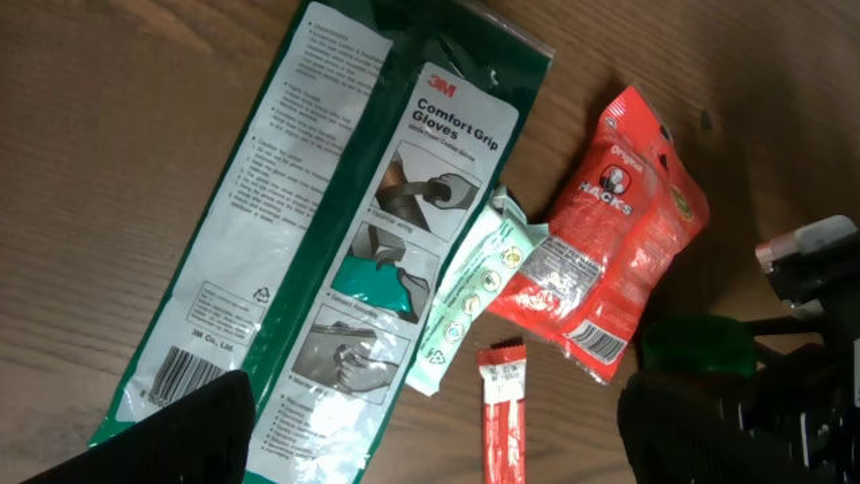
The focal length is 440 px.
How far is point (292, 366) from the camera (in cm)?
22.6
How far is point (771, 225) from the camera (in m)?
0.35
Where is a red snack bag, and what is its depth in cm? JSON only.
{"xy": [628, 215], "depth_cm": 26.2}
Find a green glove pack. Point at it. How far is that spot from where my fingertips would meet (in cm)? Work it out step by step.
Where the fingertips would meet: pixel (428, 397), depth ≈ 9.5 cm
Green glove pack: pixel (380, 132), depth ≈ 23.1 cm
Ahead = object depth − fingertip depth = 23.1 − 9.5 = 13.6 cm
Right of the fingertips ≈ -2.7 cm
Down from the fingertips ≈ -9.2 cm
Distance = √(ahead² + right² + down²) = √(13.6² + (-2.7)² + (-9.2)²) = 16.6 cm
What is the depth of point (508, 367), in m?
0.29
